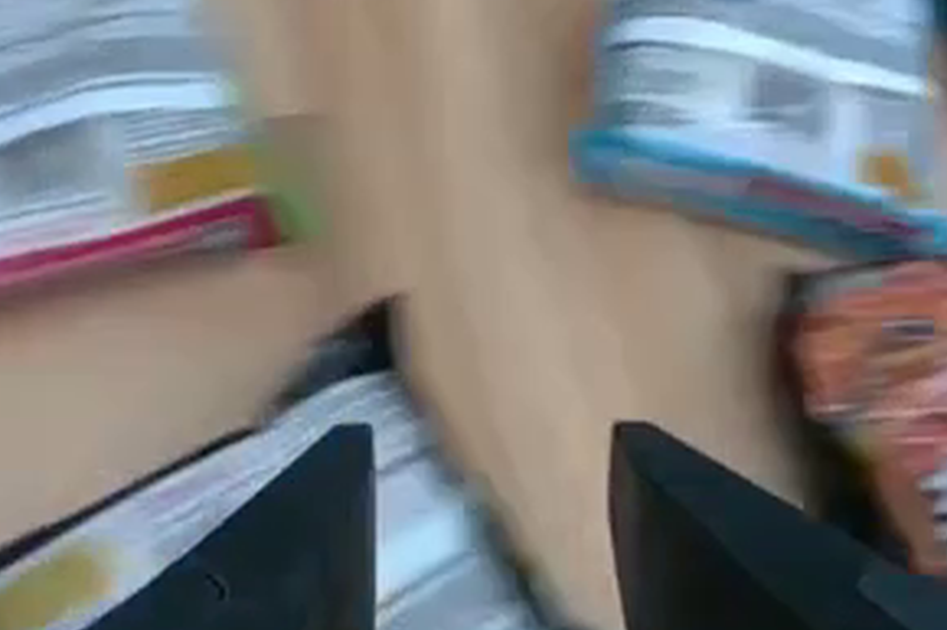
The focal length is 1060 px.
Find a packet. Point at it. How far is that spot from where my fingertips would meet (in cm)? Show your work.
Where the fingertips would meet: pixel (506, 463), depth ≈ 10.9 cm
Packet: pixel (762, 125), depth ≈ 33.5 cm
Ahead = object depth − fingertip depth = 33.5 − 10.9 = 22.6 cm
Right of the fingertips ≈ 10.3 cm
Down from the fingertips ≈ -6.8 cm
Distance = √(ahead² + right² + down²) = √(22.6² + 10.3² + (-6.8)²) = 25.8 cm
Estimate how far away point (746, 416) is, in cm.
33.3
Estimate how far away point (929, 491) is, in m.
0.298
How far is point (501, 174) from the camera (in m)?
0.352
